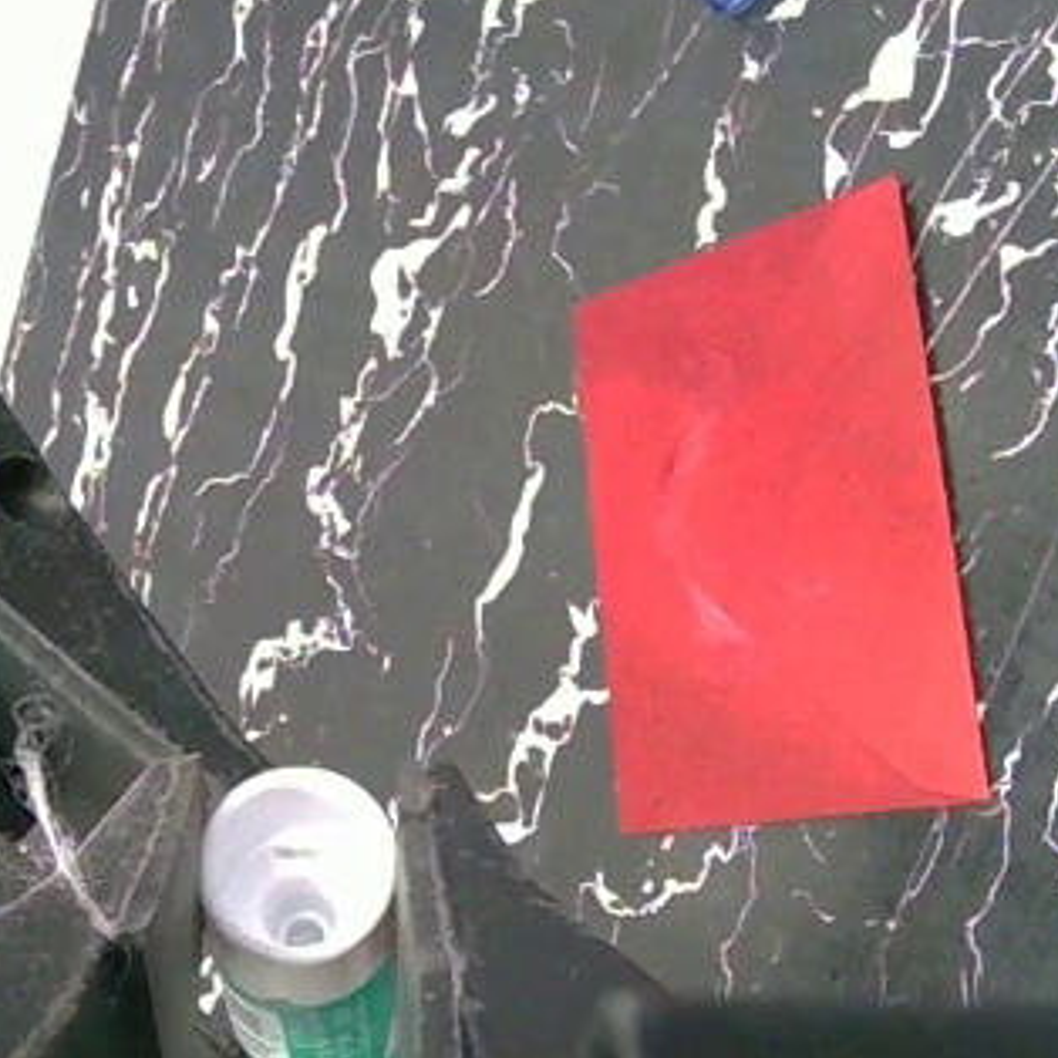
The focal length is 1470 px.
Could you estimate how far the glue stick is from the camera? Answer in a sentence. Relative to the camera, the glue stick sits at a depth of 13.9 cm.
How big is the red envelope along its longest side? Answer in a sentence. The longest measurement of the red envelope is around 16.3 cm.
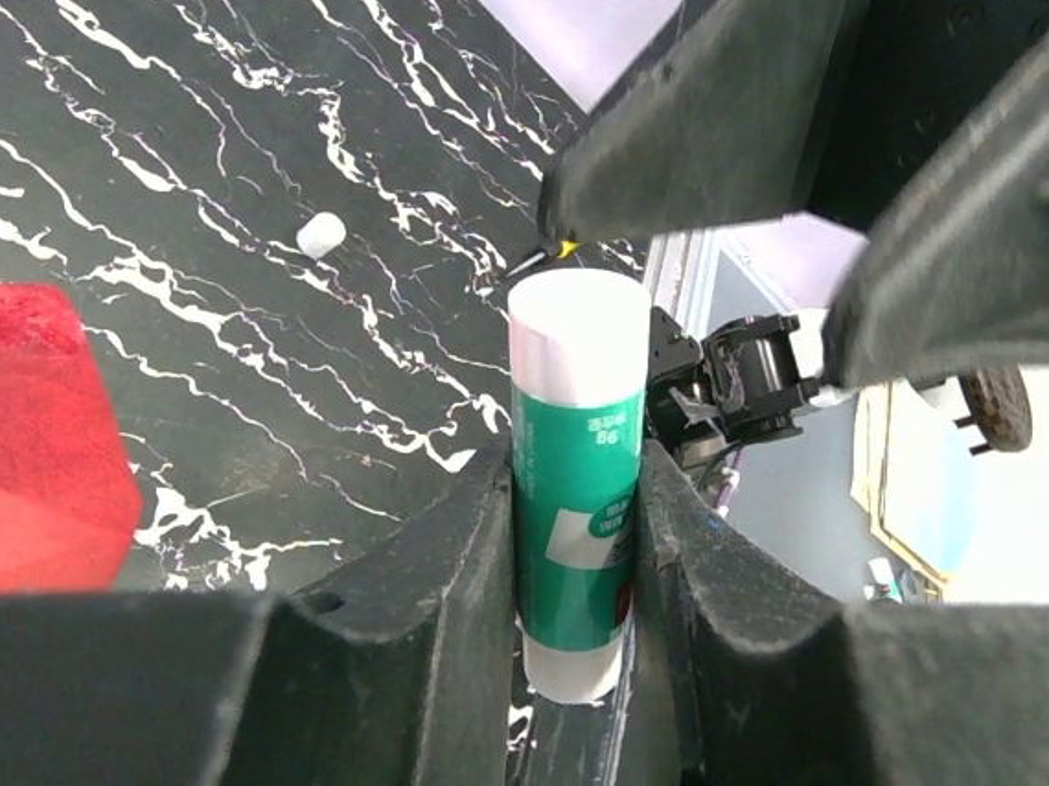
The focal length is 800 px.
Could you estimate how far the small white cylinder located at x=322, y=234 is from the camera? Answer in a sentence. Relative to the camera, the small white cylinder located at x=322, y=234 sits at a depth of 46.1 cm.
